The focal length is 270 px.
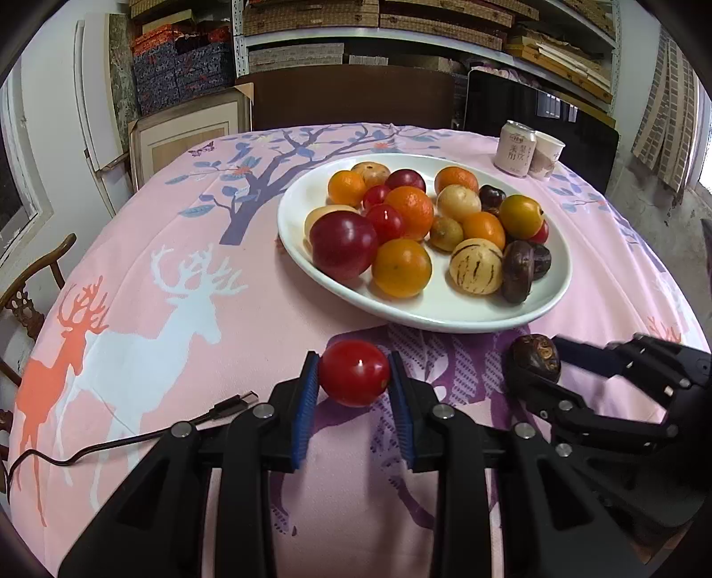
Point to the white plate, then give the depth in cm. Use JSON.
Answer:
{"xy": [552, 294], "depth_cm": 15.1}

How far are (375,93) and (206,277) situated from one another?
1.05 metres

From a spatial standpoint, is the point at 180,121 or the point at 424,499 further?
the point at 180,121

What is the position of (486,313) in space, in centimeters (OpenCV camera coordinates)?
(9.1, 1.4, 17.0)

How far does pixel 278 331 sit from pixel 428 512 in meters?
0.14

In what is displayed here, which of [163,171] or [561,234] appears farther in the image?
[163,171]

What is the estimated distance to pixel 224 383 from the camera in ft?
0.47

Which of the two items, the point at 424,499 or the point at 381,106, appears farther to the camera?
the point at 381,106

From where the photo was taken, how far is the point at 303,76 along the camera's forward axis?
2.668ft

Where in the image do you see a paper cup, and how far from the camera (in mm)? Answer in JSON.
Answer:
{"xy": [548, 155], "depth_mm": 343}

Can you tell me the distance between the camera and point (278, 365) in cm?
15.5

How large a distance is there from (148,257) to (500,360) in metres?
0.30

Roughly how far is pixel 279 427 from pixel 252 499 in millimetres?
29

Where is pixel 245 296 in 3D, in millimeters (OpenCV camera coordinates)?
(-77, 2, 189)

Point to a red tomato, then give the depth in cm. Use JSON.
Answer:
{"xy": [355, 372], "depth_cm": 10.5}

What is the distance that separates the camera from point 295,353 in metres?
0.16

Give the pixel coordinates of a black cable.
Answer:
(134, 438)

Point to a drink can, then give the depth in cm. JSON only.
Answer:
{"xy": [515, 149], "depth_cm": 34.5}

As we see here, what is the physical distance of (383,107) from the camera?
0.91 m

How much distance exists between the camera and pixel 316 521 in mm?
96

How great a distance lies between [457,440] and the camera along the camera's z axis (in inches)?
2.46

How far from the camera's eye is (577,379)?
0.14m
